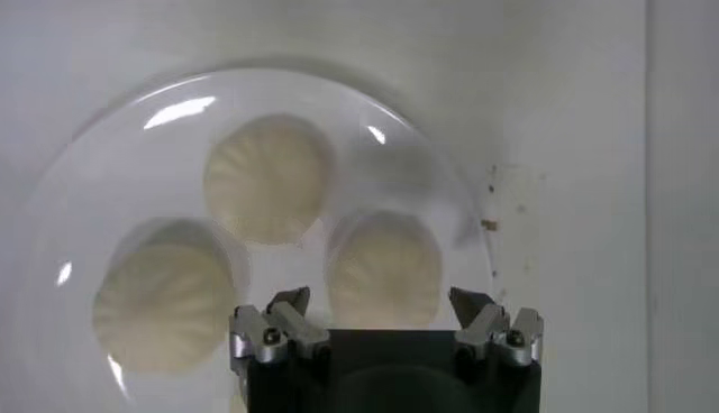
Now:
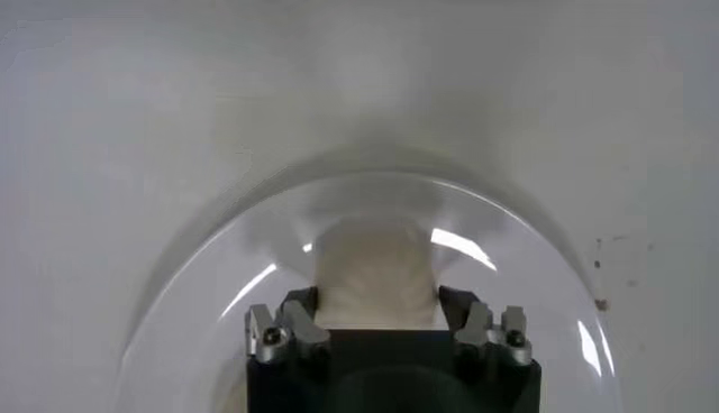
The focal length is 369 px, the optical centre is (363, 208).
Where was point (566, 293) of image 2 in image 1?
[457, 209]
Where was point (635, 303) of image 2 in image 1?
[525, 228]
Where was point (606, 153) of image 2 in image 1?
[506, 86]
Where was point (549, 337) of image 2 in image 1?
[439, 250]
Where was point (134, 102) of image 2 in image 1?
out of view
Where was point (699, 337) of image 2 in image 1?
[582, 265]
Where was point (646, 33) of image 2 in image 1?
out of view
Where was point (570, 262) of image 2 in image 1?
[465, 183]
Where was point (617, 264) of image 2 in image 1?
[510, 190]
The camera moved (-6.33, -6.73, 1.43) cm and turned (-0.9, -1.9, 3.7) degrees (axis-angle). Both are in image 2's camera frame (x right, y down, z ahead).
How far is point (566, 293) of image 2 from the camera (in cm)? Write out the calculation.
Same point in image 1: (457, 209)
Lens distortion: small
Without the rotation = (457, 209) rotated by (0.9, 1.9, -3.7) degrees = (470, 197)
Shift in x = 470 − 566 = -96 px
Pixels from centre = 470 − 363 = 107 px
Depth = (focal length × move right − pixels from centre × move ahead) / shift = (369 × (-6.33) − 107 × 1.43) / (-96) = (-2335.77 − 153.01) / (-96) = -2488.78 / (-96) = 25.9 cm
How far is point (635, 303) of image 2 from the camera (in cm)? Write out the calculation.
Same point in image 1: (525, 228)
Lens distortion: small
Without the rotation = (525, 228) rotated by (0.9, 1.9, -3.7) degrees = (541, 211)
Shift in x = 541 − 635 = -94 px
Pixels from centre = 541 − 363 = 178 px
Depth = (focal length × move right − pixels from centre × move ahead) / shift = (369 × (-6.33) − 178 × 1.43) / (-94) = (-2335.77 − 254.54) / (-94) = -2590.31 / (-94) = 27.6 cm
